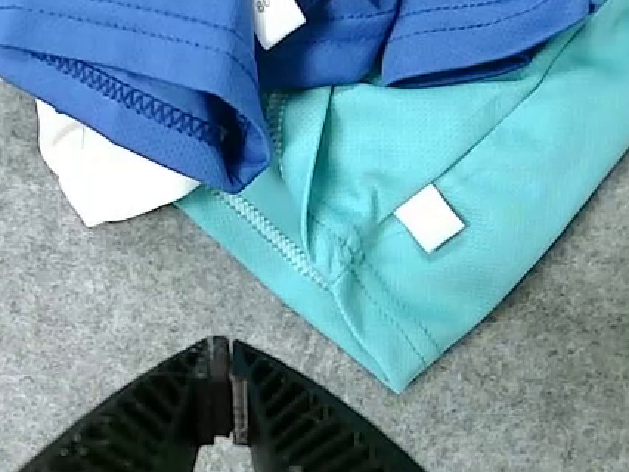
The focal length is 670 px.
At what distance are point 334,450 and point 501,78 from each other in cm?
13.3

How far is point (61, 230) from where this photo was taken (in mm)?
235

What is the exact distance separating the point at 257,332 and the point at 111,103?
0.09 m

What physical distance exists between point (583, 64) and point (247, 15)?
0.322 ft

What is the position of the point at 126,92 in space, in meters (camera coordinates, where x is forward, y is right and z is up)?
(0.167, -0.048, 0.036)

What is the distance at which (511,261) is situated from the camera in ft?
0.66

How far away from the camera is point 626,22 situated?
0.657 feet

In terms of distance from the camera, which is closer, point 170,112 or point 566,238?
point 170,112

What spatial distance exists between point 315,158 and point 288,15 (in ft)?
0.15

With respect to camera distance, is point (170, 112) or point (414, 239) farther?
point (414, 239)

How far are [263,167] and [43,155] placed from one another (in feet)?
0.28

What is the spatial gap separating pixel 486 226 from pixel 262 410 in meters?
0.11

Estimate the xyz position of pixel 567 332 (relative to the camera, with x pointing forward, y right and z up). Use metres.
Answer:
(0.213, 0.077, -0.030)

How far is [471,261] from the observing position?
7.92 inches

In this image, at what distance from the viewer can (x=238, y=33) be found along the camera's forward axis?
16.1cm

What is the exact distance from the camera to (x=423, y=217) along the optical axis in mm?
202

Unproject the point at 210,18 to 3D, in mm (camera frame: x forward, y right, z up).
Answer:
(160, -25, 52)

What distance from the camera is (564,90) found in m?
0.20

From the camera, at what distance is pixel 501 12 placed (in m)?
0.19

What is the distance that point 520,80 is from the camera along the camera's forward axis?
0.644ft
